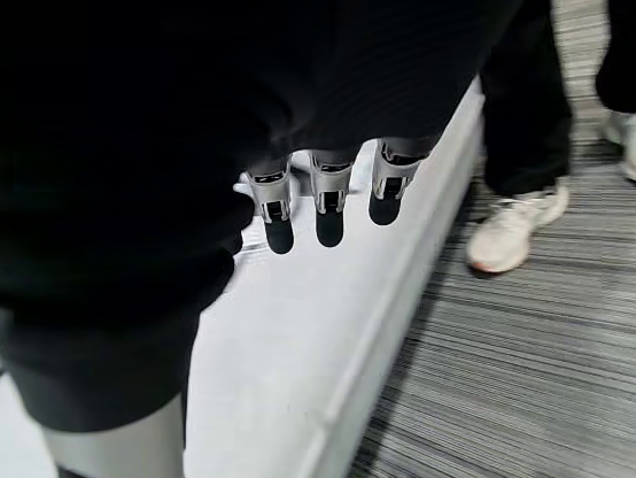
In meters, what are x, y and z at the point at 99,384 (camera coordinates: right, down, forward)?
(-0.035, 0.023, 0.054)

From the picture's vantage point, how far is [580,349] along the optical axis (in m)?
0.562

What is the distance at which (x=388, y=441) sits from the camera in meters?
0.547

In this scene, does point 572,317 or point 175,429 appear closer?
point 175,429

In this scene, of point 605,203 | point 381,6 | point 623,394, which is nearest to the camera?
point 381,6

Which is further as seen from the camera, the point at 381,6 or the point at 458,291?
the point at 458,291

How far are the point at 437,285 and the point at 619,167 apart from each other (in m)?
0.408

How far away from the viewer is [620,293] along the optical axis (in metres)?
0.597

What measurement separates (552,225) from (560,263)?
0.276 ft

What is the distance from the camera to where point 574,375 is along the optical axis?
1.779 ft

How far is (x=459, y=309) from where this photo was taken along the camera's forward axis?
0.653 metres

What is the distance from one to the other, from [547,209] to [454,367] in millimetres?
357

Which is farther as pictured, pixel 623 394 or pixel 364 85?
pixel 623 394

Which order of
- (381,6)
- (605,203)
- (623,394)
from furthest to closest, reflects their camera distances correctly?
1. (605,203)
2. (623,394)
3. (381,6)

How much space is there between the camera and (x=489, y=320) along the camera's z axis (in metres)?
0.629

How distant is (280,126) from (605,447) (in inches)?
24.96

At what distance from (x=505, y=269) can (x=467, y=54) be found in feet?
2.257

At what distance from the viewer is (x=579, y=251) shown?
25.99 inches

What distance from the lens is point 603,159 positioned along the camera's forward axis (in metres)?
0.755

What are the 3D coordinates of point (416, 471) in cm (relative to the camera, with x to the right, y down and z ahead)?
(14.2, 33.8, 51.8)

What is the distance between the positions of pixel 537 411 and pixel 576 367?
9.0 centimetres

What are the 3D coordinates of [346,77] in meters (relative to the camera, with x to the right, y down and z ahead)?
(0.005, -0.028, 0.065)

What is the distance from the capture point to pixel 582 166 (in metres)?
0.760
